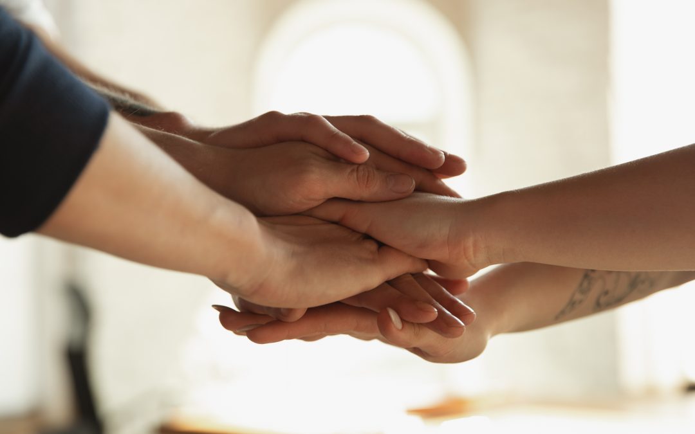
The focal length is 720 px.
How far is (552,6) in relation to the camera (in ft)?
13.0

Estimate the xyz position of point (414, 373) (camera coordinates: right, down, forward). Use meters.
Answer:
(0.40, 0.93, 4.23)

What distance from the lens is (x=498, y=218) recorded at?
105 centimetres

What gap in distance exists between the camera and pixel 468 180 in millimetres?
4250

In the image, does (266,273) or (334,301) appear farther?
(334,301)

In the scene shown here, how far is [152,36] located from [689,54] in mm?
2978

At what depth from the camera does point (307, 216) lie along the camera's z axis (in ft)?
3.67

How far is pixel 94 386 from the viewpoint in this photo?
4176 mm

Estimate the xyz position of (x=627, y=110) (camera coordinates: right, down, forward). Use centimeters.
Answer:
(150, -57, 384)

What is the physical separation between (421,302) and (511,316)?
0.99 feet

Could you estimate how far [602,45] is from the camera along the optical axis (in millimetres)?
3877

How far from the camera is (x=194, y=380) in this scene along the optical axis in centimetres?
417

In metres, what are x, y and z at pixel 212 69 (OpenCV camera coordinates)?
(-0.79, -0.86, 4.20)

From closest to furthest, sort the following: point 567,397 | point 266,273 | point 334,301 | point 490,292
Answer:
point 266,273
point 334,301
point 490,292
point 567,397

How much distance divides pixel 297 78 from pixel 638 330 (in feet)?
7.94

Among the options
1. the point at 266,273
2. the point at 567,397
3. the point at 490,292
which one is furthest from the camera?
the point at 567,397

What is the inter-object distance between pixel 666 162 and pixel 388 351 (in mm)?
3459

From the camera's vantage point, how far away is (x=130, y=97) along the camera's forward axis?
1434 millimetres

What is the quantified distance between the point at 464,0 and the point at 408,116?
0.76 m

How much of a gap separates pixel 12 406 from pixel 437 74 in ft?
10.1

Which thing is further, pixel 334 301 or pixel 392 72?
pixel 392 72

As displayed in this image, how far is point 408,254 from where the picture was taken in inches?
45.3
